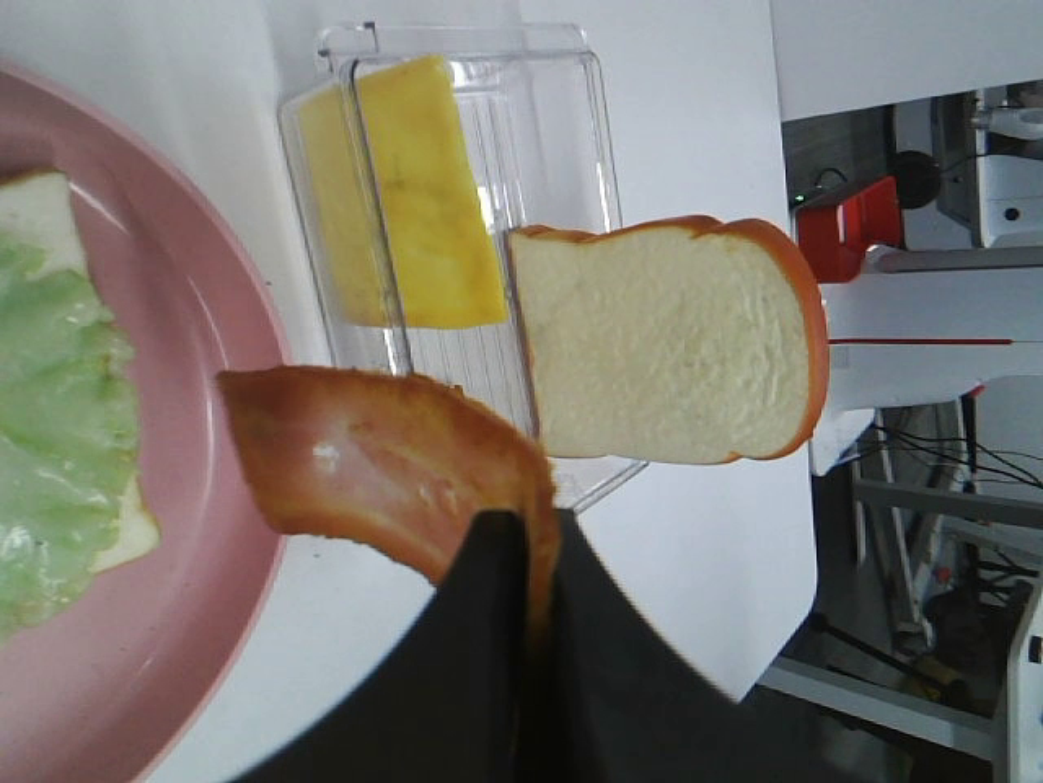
Operator: Determine the 3D coordinates of the slice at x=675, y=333 in the camera frame, defined as x right, y down, z forward, and express them in cm.
Robot: (6.4, -0.9, 32.5)
